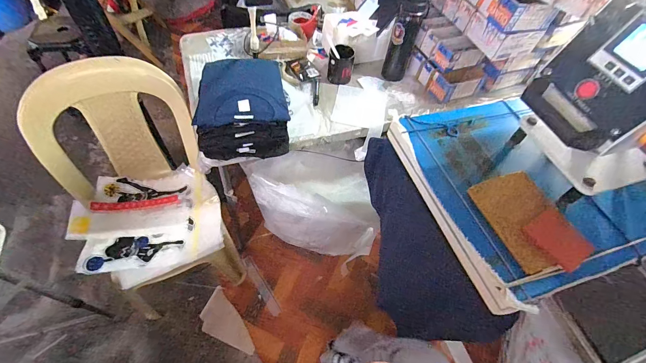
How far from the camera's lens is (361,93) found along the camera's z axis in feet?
3.466

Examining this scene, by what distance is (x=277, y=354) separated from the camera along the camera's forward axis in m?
1.274

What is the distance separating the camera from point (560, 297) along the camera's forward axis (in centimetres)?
64.3

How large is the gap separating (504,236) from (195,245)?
2.926ft

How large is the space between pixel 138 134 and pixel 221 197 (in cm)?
35.5

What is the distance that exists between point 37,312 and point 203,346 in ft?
2.142

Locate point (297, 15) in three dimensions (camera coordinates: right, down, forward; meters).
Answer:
(-0.099, -0.651, 1.210)

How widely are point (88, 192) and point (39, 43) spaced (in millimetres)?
1241

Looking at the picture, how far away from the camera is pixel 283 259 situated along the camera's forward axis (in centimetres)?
150.8

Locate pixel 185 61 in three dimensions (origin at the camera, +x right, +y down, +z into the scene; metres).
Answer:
(-0.479, -0.419, 1.075)

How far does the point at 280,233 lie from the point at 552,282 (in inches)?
35.85

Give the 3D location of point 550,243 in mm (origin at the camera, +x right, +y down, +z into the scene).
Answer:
(391, 107, 532)

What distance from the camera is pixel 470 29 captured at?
97.1 cm

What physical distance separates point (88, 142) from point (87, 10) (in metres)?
1.176

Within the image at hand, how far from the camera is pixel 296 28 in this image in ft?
3.910

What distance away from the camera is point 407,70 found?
1123mm

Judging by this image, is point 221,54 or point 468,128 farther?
point 221,54

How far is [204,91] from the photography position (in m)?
0.838

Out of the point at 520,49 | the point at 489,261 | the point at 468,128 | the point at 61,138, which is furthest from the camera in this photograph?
the point at 61,138

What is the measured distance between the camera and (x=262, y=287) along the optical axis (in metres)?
1.416

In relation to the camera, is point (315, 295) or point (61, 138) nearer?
point (315, 295)

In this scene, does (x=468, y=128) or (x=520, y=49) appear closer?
(x=468, y=128)

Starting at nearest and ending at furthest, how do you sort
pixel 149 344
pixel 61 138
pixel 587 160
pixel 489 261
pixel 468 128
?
1. pixel 489 261
2. pixel 587 160
3. pixel 468 128
4. pixel 149 344
5. pixel 61 138
